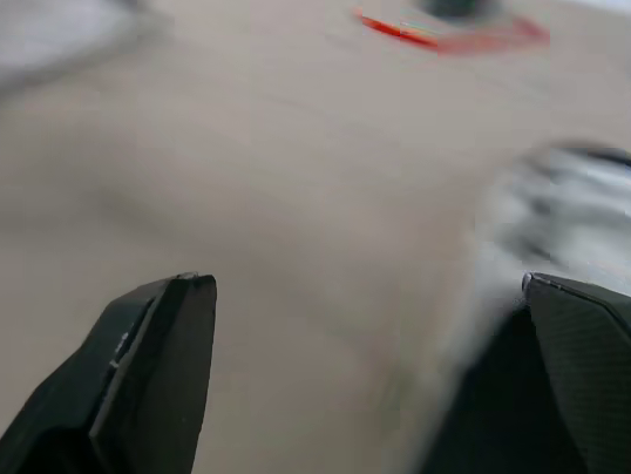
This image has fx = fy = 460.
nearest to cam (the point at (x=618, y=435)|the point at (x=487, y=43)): point at (x=618, y=435)
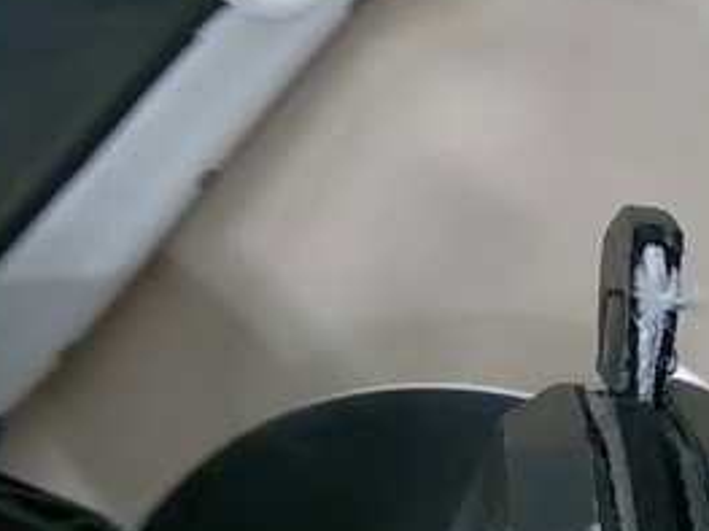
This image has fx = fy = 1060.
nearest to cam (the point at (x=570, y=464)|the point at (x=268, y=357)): point at (x=570, y=464)
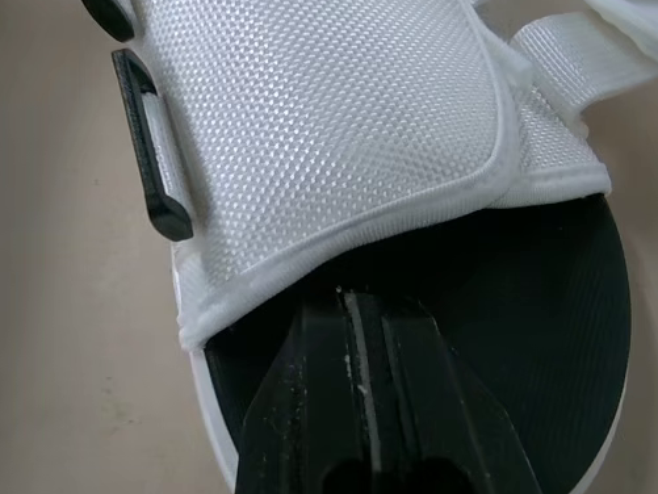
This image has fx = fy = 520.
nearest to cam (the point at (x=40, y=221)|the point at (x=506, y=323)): point at (x=506, y=323)
